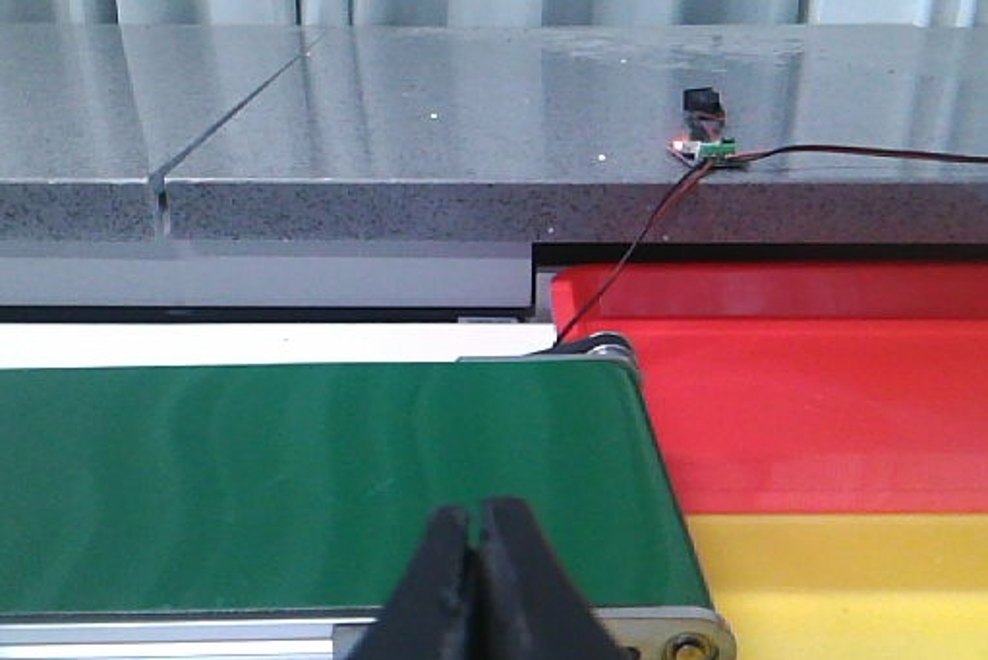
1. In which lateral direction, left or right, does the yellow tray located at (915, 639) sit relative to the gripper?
Should be right.
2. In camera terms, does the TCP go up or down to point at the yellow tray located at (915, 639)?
Down, toward the yellow tray located at (915, 639).
